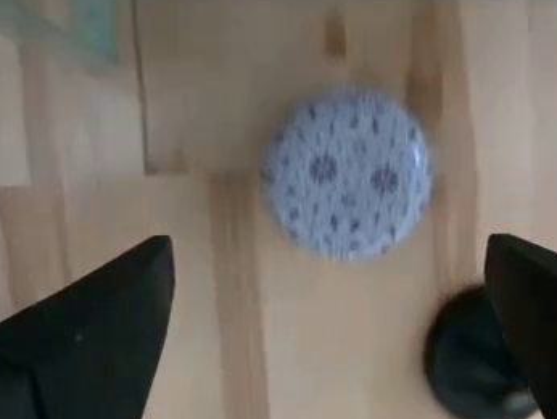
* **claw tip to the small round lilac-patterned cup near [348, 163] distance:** 0.08 metres.
